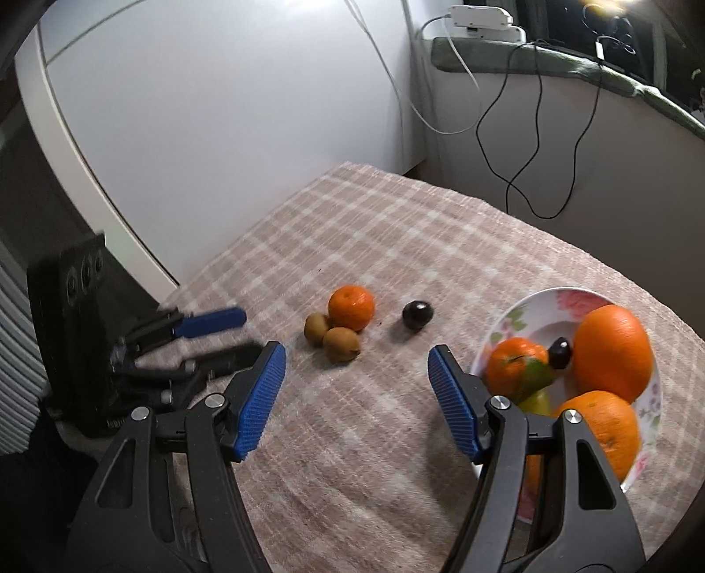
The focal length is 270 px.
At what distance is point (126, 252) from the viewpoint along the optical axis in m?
0.262

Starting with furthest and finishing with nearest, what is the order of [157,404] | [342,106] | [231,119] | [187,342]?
1. [342,106]
2. [231,119]
3. [187,342]
4. [157,404]

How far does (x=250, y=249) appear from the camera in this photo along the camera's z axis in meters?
0.341

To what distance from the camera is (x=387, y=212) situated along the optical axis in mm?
326

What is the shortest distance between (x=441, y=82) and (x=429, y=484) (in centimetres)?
65.5

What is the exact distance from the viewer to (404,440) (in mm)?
164

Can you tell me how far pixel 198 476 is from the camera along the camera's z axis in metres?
0.043

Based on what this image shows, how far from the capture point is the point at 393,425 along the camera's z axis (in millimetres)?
174

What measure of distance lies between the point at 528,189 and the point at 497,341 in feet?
1.536

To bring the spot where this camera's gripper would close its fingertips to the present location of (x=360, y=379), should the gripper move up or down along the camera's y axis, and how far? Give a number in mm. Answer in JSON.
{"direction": "down", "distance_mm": 43}

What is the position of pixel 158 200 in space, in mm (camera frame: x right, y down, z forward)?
(-256, -102, 277)

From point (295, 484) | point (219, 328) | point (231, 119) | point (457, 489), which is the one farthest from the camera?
point (231, 119)

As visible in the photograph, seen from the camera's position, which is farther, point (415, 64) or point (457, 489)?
point (415, 64)

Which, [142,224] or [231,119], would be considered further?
[231,119]

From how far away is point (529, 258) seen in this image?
237 millimetres

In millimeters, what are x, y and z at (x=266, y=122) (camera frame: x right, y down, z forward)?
(-128, -228, 336)

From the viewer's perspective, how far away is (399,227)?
30.4 cm

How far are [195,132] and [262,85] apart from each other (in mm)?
116

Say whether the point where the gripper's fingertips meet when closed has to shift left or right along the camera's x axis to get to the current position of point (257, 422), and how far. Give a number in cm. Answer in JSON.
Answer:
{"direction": "left", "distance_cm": 3.4}

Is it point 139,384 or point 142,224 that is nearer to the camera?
point 139,384

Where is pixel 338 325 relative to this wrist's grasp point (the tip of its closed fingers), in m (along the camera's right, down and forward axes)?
(-0.015, 0.002, 0.094)

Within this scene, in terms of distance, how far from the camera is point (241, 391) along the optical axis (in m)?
0.081

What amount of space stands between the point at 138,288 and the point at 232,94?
0.298 m

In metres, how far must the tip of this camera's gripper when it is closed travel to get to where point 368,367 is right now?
0.087

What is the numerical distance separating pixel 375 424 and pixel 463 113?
0.586 metres

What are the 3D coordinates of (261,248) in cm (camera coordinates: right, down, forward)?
(-12.1, -3.9, 33.8)

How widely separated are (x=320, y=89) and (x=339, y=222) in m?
0.244
